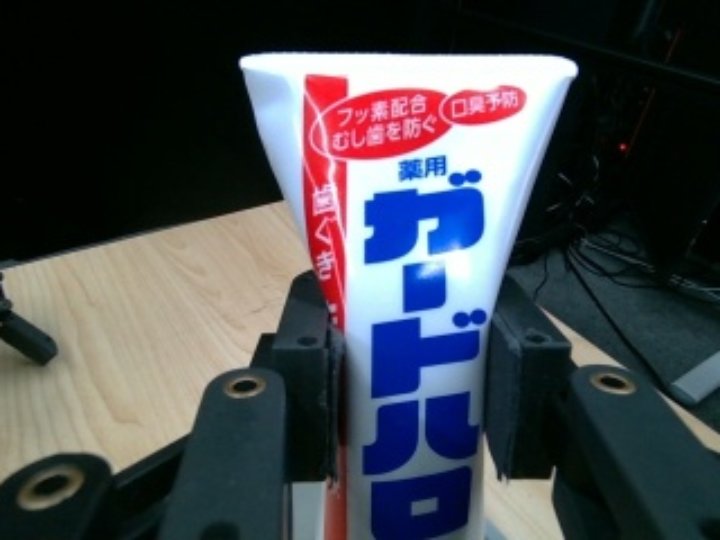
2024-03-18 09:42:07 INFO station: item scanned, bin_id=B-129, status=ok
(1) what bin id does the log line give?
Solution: the bin id in the log is B-129.
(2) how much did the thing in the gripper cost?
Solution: i can't tell what it cost from the photo.
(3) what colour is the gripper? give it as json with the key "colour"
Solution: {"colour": "black"}
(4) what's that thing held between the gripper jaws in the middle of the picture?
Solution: a toothpaste tube
(5) Say the depth of the white toothpaste tube at [421, 280].
Solution: Along the camera's viewing axis, the white toothpaste tube at [421, 280] is 78 millimeters out.
